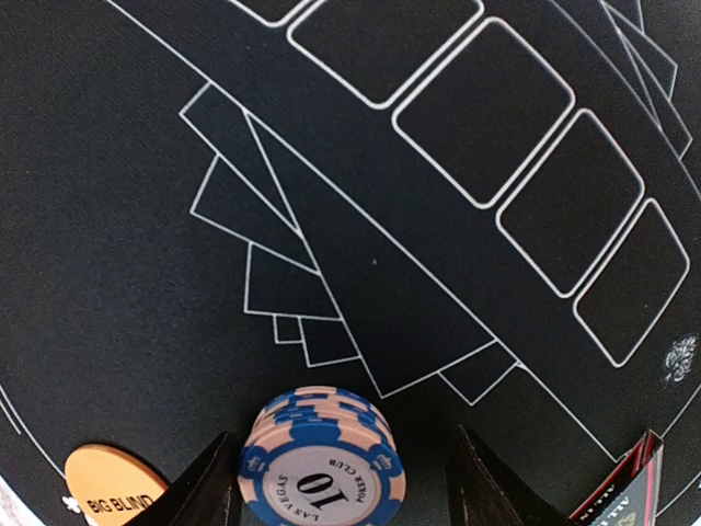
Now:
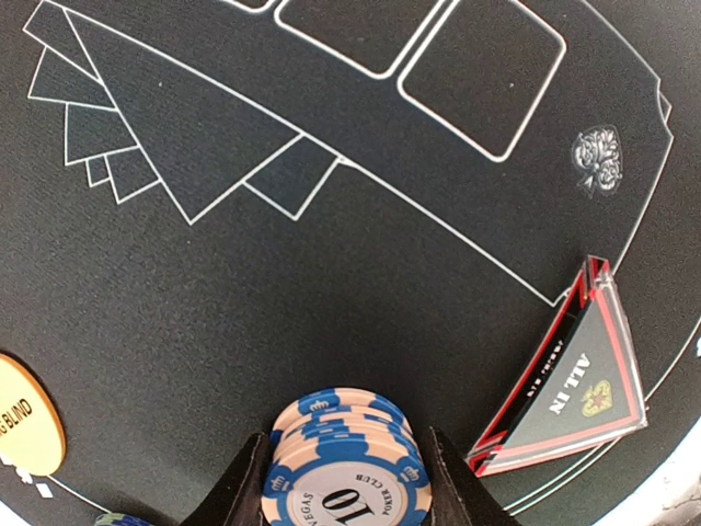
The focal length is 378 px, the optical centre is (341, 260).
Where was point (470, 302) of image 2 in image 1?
[566, 462]
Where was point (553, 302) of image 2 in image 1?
[616, 460]
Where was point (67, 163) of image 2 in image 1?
[247, 311]
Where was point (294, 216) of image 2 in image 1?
[471, 403]
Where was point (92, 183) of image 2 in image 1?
[279, 340]
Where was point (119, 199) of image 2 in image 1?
[310, 364]
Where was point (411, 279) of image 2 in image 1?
[535, 448]
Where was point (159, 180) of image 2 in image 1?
[358, 356]
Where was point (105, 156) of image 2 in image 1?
[299, 318]
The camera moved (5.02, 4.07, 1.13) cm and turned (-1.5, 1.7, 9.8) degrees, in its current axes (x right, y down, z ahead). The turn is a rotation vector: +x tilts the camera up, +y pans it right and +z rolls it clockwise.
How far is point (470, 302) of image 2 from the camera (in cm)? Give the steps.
In image 1: (566, 462)
Lens distortion: too large to triangulate
Depth ≈ 9.2 cm
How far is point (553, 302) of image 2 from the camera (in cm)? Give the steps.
In image 1: (616, 460)
Lens distortion: too large to triangulate
Depth ≈ 9.3 cm
